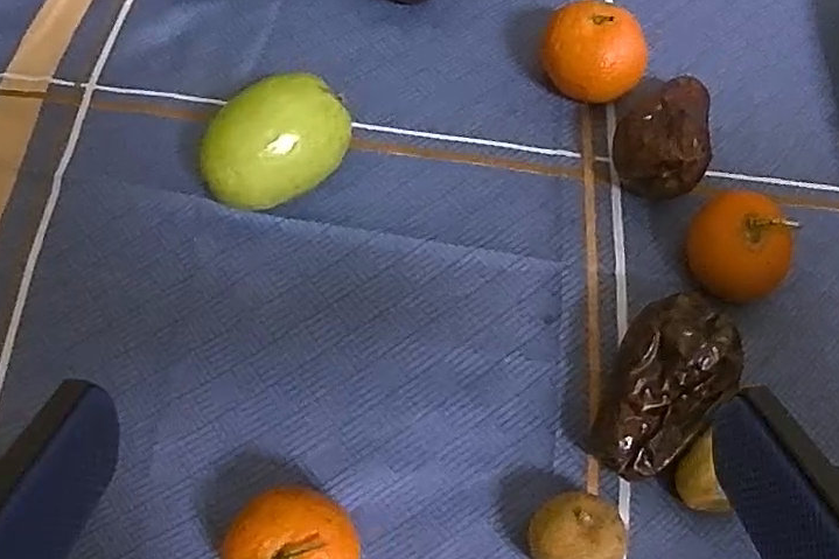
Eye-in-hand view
> Where should a highlight box go to cover the orange at (291, 547), left or right?
a) left
b) right
a) left
> A scan reads the image's pixels row by row starting from the bottom. Which does it reach first, the orange at (291, 547) or the green fruit at (278, 137)?
a) the green fruit
b) the orange
b) the orange
